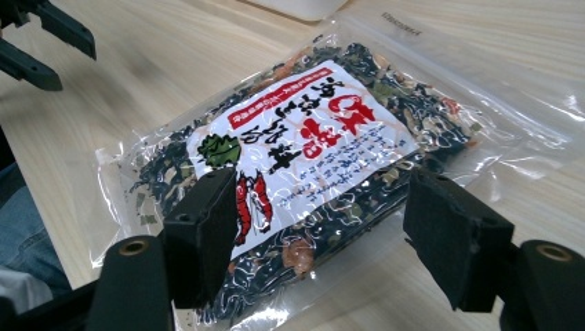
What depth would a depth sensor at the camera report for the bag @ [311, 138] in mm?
About 179 mm

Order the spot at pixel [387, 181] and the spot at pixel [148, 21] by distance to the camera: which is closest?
The spot at pixel [387, 181]

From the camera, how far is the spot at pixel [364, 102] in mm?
About 183 mm

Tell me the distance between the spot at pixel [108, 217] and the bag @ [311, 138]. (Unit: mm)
About 155 mm

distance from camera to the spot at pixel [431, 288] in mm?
About 137 mm

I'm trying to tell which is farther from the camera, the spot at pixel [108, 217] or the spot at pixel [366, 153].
The spot at pixel [108, 217]

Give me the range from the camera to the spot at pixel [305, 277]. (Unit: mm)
About 152 mm

